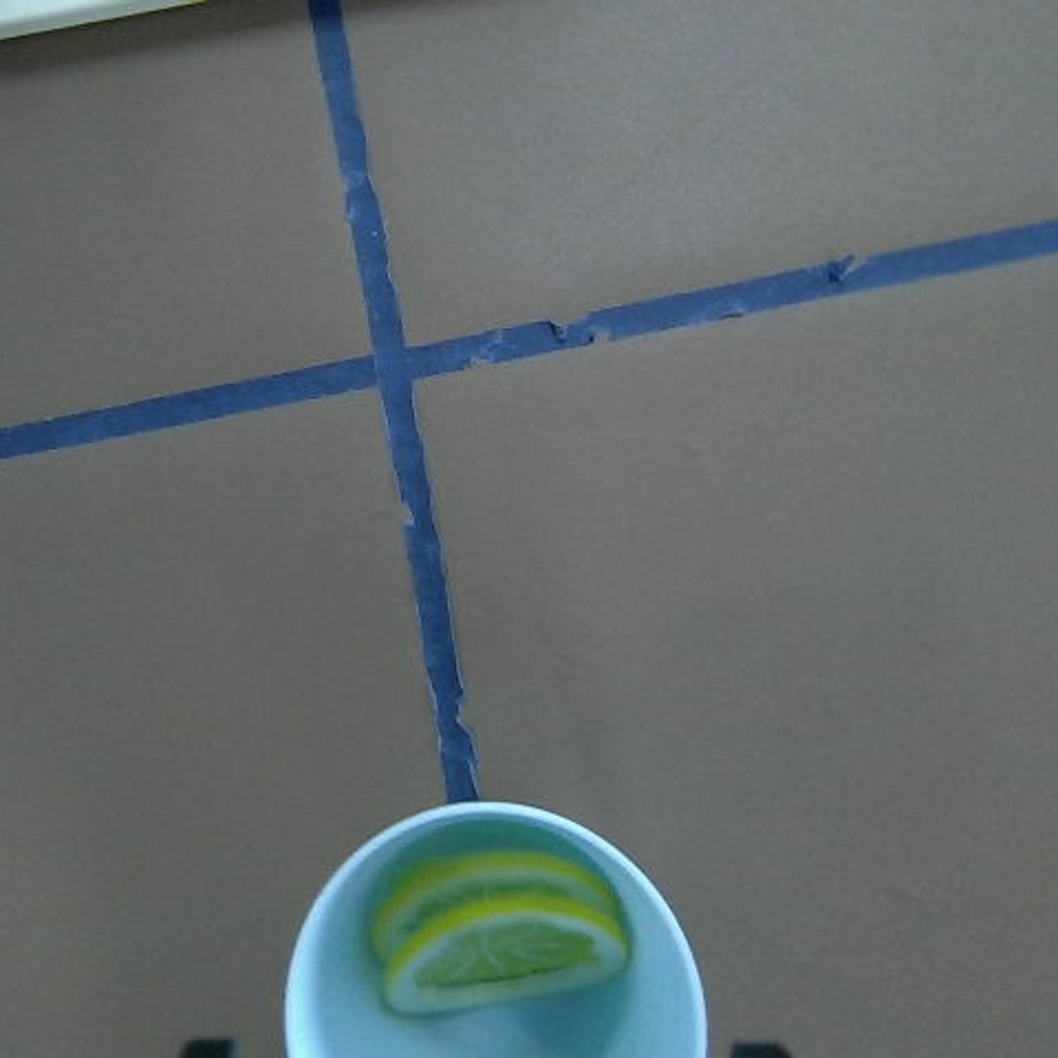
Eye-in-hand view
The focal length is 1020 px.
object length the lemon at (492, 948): 6.0 centimeters.
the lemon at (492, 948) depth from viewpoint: 25.4 centimeters.
